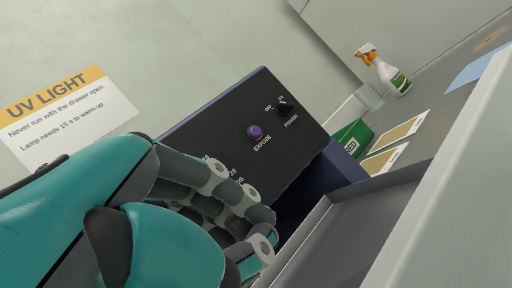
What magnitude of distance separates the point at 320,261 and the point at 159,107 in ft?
2.835

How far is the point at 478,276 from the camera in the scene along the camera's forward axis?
12.2 centimetres

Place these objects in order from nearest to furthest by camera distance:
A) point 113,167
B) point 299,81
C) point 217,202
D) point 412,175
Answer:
point 113,167 → point 217,202 → point 412,175 → point 299,81

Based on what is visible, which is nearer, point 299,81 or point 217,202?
point 217,202

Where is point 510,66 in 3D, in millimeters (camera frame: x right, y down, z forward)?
(176, -54, 198)

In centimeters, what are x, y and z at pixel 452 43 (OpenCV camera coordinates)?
(71.1, -36.4, 103.4)

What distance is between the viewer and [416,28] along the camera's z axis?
42.65 inches

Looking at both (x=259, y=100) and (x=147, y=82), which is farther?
(x=147, y=82)

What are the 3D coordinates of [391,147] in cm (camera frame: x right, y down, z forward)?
(30.8, 0.8, 65.0)

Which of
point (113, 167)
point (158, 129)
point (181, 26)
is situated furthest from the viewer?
point (181, 26)

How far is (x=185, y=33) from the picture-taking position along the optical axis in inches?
47.10

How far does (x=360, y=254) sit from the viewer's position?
0.293 m

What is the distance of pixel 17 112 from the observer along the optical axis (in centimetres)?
87.7

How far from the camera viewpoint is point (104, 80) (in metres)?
1.005

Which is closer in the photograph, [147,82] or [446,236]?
[446,236]

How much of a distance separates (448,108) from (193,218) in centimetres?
63.5

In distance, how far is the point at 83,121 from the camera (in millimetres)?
934

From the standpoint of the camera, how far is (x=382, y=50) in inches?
48.05

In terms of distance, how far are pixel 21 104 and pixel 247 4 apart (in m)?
1.009

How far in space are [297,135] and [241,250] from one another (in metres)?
0.366

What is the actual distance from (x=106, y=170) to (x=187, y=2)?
1376 millimetres

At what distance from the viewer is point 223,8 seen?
1318 mm

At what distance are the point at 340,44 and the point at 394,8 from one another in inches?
11.14
